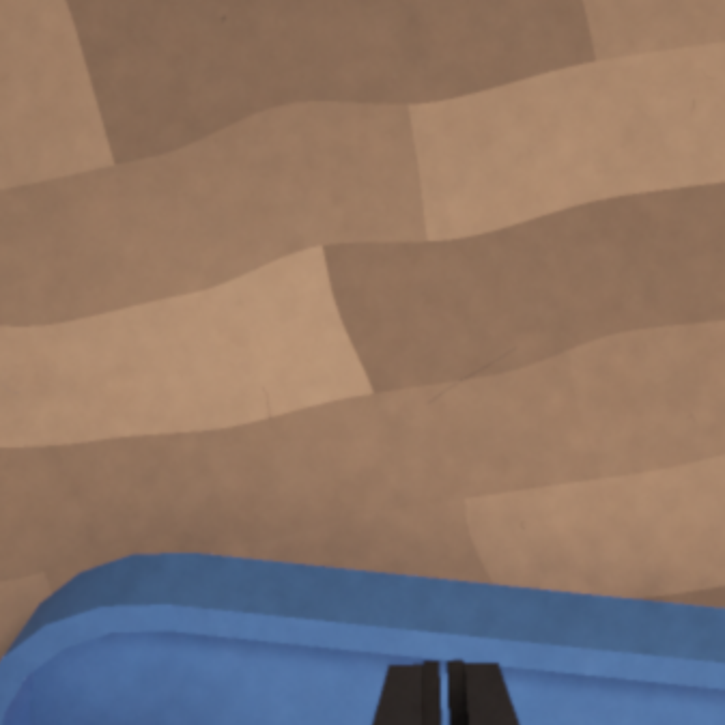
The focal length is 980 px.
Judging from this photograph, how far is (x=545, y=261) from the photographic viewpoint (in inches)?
7.90

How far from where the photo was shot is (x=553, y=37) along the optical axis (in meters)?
0.185

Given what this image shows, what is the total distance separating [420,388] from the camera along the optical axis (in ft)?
0.698

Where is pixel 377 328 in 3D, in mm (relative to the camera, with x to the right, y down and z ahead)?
(3, -7, 209)

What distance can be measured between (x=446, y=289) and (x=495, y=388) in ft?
0.081

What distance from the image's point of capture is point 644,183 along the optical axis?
7.61 inches

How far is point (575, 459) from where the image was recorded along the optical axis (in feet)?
0.707

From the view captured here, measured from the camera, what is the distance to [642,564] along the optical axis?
223 millimetres

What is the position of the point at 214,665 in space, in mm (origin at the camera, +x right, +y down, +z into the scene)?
(-35, 73, 239)

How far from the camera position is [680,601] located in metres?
0.226

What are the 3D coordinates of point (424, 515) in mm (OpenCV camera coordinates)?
(14, 35, 224)

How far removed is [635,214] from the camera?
196 mm

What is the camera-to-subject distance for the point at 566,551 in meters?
0.224
